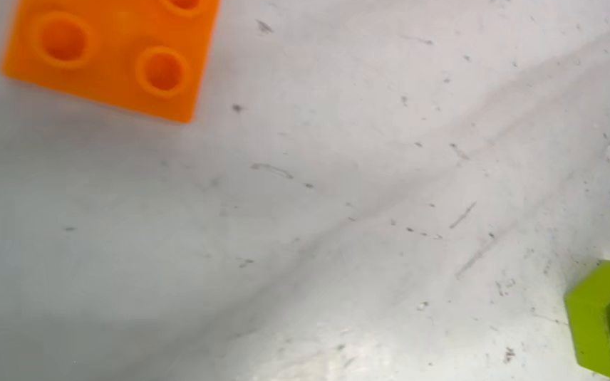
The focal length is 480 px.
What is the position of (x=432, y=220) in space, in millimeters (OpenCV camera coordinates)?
(41, 9, 149)

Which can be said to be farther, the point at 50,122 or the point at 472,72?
the point at 472,72

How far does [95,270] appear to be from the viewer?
11.5 centimetres

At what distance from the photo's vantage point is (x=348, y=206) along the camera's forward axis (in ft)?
0.449

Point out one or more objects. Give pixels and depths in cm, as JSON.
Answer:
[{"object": "orange square brick", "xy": [112, 13], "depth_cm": 10.4}]

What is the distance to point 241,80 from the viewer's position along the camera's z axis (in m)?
0.123

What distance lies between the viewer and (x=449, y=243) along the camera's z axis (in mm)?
152

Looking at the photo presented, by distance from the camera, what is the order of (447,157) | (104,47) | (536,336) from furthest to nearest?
1. (536,336)
2. (447,157)
3. (104,47)

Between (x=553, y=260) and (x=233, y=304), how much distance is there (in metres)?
0.123

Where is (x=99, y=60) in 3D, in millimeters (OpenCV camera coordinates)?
(-37, -23, 104)

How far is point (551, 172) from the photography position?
17.0 cm

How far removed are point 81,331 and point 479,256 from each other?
0.112 metres

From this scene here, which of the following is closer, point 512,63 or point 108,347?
point 108,347

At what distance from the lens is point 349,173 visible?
0.447 ft

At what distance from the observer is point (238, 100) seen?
12.4 cm

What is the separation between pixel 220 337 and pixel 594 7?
18.1 centimetres

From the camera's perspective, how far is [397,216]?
5.65 inches

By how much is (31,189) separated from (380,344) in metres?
0.092
